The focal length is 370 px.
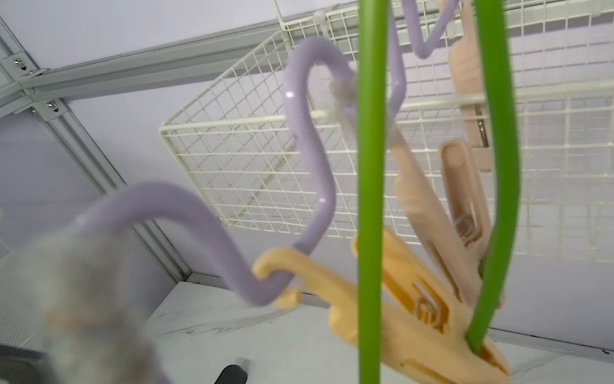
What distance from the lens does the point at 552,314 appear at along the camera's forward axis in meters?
0.40

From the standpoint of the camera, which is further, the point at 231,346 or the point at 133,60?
the point at 231,346

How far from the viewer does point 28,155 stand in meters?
0.64

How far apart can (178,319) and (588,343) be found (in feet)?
2.15

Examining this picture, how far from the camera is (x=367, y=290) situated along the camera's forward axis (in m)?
0.07

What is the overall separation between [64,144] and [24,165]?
5.9cm

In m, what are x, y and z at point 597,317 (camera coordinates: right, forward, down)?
(0.337, 0.369, 0.135)

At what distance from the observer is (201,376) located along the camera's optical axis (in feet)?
1.93

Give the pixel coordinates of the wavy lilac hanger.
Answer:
[323,184]

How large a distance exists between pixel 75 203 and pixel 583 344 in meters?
0.80

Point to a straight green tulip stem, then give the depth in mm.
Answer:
[372,173], 60 mm

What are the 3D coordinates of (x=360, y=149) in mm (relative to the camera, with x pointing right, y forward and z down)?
(9, 60, -6)

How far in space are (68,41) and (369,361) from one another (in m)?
0.60

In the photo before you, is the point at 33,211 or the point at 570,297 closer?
the point at 570,297

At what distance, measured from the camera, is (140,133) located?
0.60 metres

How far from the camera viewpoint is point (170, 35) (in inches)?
17.18

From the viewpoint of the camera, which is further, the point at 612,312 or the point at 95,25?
the point at 95,25

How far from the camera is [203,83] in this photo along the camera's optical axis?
468 mm

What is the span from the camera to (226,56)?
0.40 m
